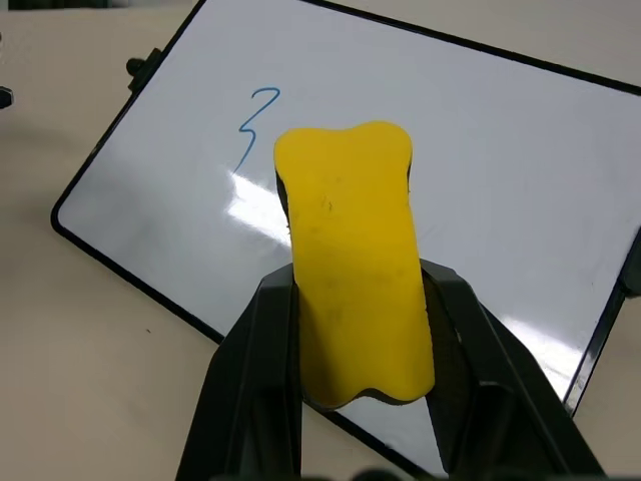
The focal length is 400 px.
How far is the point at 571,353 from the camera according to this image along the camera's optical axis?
0.16m

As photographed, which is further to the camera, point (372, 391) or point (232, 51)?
point (232, 51)

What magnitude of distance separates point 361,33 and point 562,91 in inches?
4.39

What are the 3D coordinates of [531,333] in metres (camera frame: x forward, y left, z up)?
(0.169, -0.093, -0.040)

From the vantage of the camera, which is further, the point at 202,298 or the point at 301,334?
the point at 202,298

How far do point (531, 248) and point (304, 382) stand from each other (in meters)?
0.14

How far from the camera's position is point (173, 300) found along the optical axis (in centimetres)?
20.3

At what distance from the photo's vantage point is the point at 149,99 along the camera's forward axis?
0.24m

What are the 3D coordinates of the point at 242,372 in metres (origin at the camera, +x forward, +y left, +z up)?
(0.064, 0.012, -0.021)

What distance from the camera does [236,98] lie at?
0.23 metres

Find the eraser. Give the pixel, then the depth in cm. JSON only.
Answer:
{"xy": [357, 260], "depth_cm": 8.6}

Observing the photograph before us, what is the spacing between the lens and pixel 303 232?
0.09 metres

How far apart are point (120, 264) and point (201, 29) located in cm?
15.4

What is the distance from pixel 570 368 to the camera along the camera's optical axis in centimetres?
16.1

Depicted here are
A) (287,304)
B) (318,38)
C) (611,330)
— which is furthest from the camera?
(318,38)

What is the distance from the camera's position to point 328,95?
21.9 cm

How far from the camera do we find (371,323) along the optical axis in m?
0.08

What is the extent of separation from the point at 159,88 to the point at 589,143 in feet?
0.78
